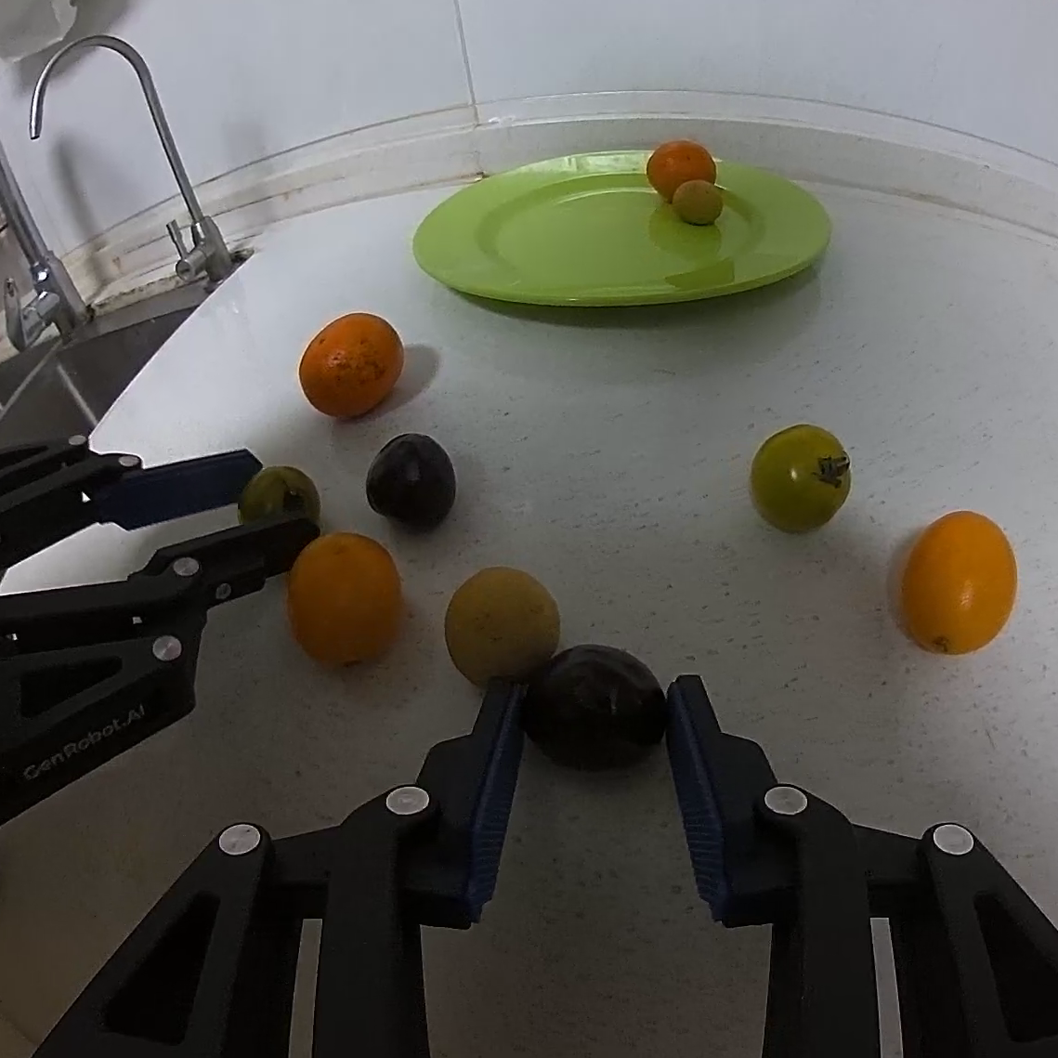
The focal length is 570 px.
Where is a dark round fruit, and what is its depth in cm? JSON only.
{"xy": [594, 711], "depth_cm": 10.7}
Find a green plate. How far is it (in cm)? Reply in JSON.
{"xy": [573, 228], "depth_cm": 27.7}
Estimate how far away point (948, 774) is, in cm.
11.0
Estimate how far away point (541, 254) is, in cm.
26.0
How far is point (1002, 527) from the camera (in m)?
0.150
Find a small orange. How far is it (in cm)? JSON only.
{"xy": [351, 362], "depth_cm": 18.0}
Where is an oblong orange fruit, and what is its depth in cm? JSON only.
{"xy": [960, 581], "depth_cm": 11.3}
